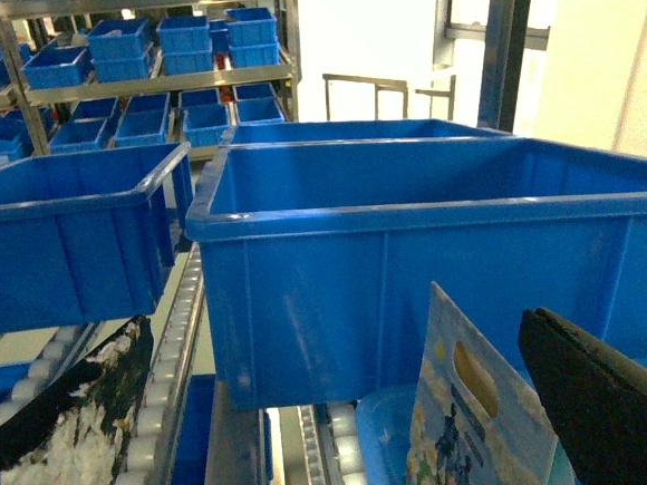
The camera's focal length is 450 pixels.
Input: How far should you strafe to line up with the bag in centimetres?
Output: Something like 7.7 cm right.
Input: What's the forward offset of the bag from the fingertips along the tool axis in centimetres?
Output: Estimated 5.8 cm.
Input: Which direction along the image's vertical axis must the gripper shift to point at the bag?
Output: I'd say down.
